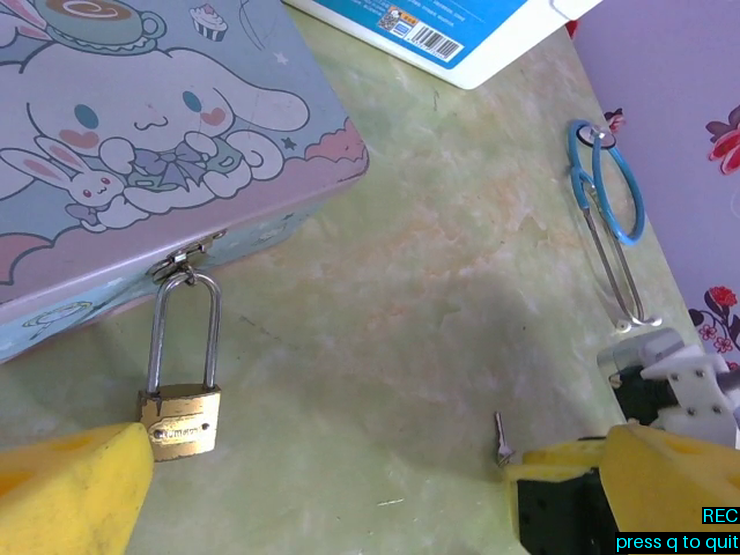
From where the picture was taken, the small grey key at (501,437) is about 291 mm away.
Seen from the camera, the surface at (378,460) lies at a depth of 235 mm.
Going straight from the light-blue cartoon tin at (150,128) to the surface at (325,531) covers 183 mm.
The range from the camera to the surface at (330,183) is 181 mm.
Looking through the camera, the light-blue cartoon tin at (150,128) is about 144 mm away.
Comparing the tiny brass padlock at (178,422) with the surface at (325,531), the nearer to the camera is the tiny brass padlock at (178,422).
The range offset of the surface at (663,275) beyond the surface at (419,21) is 216 mm.
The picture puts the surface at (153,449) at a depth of 167 mm.
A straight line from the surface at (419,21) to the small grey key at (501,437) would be 297 mm long.
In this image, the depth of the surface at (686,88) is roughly 601 mm.
